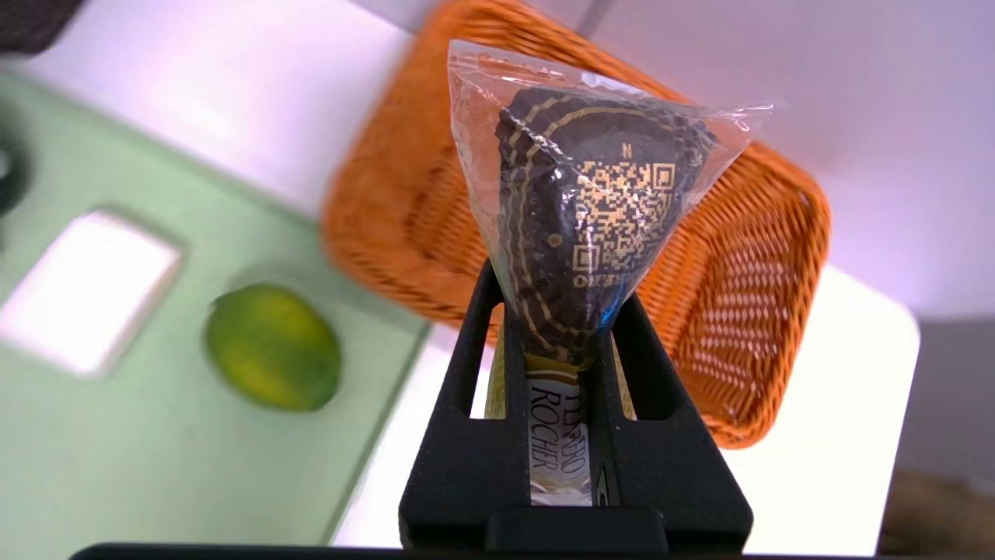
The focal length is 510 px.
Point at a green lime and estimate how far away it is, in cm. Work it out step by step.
Position in the image: (267, 333)
Opposite edges: (222, 296), (327, 401)
Size in the image = sqrt((327 - 222)^2 + (401 - 296)^2) = 148 px
True size: about 8.2 cm
Distance from the camera = focal length * true size / size in the image = 510 * 8.2 / 148 = 28.3 cm
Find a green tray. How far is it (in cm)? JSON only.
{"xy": [146, 457], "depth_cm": 30.2}
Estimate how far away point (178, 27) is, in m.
0.348
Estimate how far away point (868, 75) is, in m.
0.260
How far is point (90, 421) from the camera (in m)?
0.298
